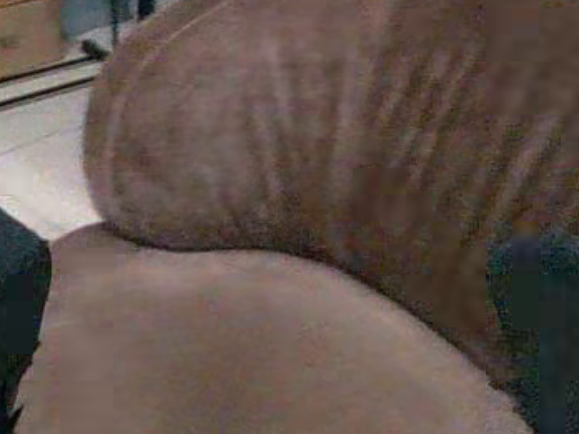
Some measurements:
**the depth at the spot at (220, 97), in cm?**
about 72.2 cm

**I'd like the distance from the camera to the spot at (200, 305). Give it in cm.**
about 68.8 cm

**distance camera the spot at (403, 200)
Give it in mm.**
about 714 mm

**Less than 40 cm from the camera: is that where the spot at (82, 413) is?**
no

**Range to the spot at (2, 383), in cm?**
about 7.9 cm

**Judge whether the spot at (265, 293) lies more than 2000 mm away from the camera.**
no

